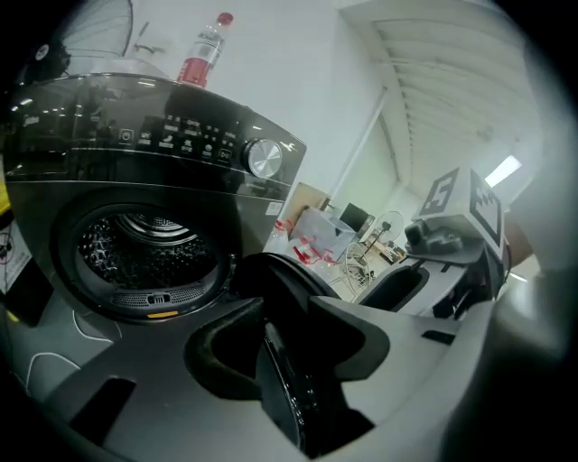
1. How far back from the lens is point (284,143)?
Estimated at 23.0 cm.
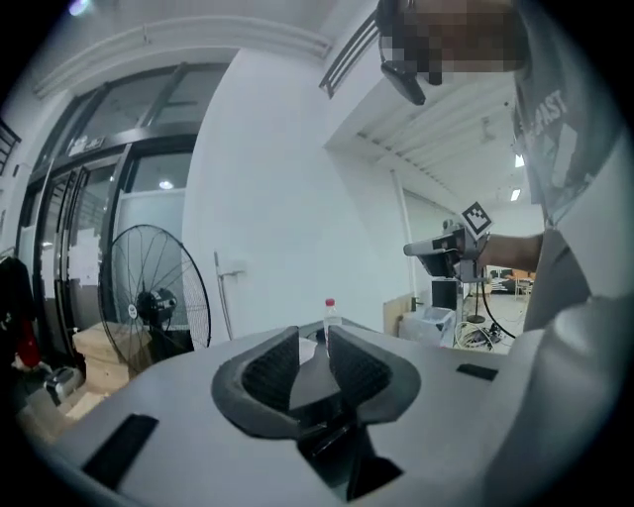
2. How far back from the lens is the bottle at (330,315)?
Estimated at 50.5 cm.
